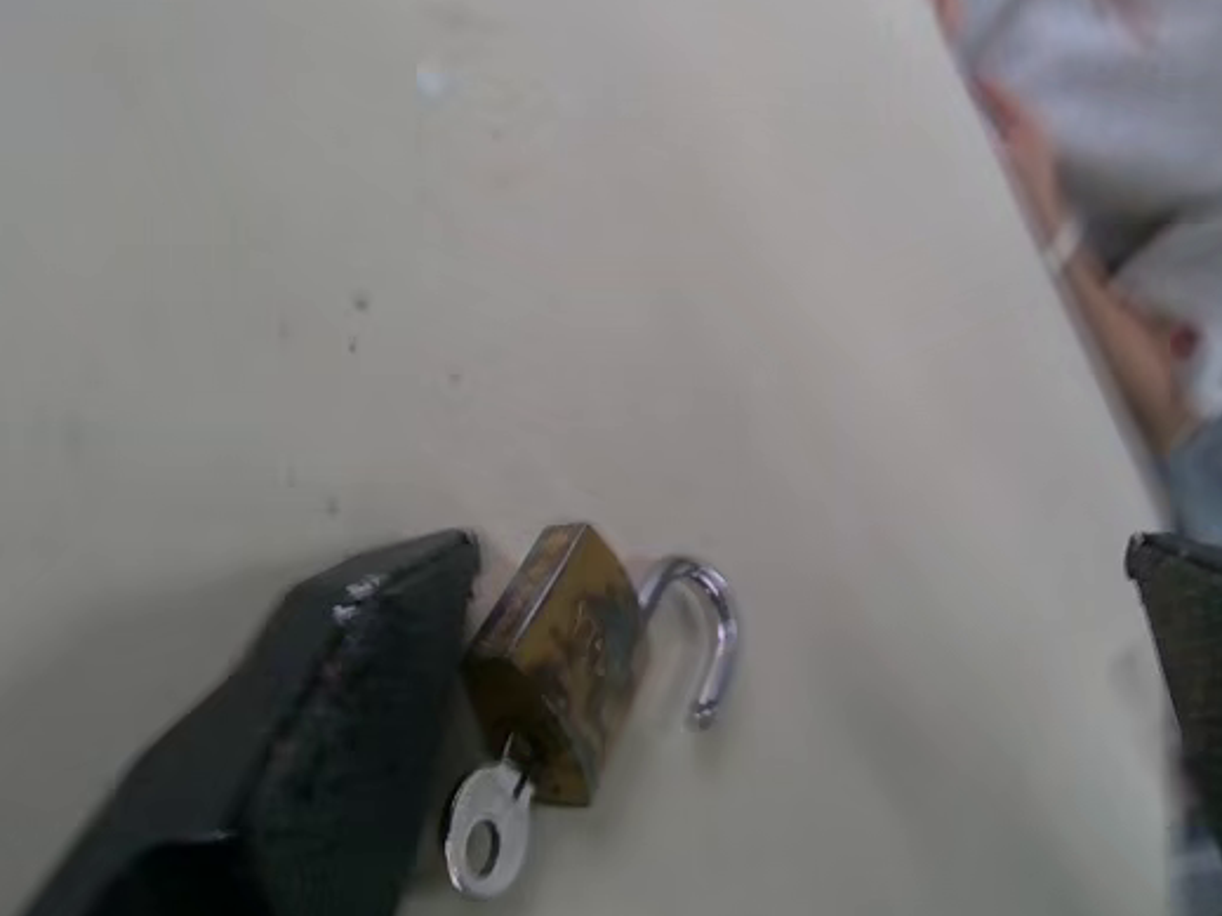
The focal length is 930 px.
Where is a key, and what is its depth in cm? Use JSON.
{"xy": [488, 830], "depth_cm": 9.1}
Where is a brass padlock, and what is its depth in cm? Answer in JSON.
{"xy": [556, 658], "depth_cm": 10.0}
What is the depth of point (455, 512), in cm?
10.6
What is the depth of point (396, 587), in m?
0.082
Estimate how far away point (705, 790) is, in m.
0.122
